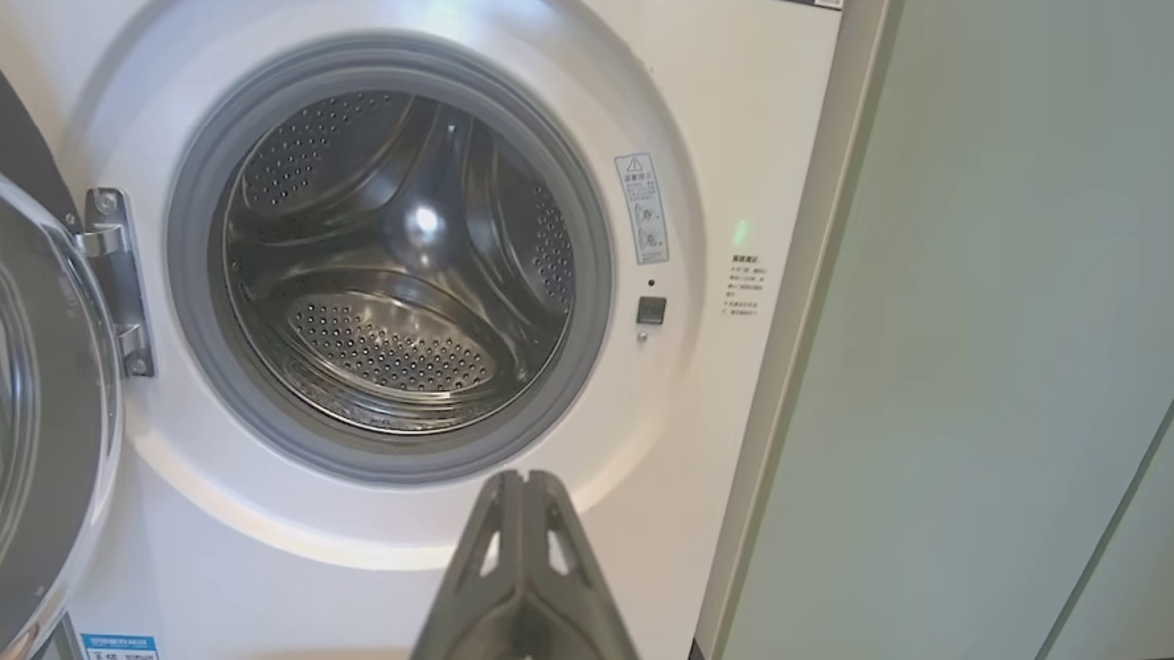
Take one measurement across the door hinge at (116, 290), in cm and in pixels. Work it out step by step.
Physical span: about 13.9 cm
Edge pixels: (95, 188), (134, 376)
Apparent span = sqrt((134 - 95)^2 + (376 - 188)^2) = 192 px
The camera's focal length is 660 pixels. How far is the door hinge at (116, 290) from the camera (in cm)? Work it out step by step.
Depth = focal length * physical span / apparent span = 660 * 13.9 / 192 = 47.8 cm
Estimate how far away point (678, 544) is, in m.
0.610
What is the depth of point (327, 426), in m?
0.557
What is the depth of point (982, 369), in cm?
57.3
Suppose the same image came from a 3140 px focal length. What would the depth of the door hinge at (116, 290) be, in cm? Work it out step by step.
Depth = focal length * physical span / apparent span = 3140 * 13.9 / 192 = 227.3 cm
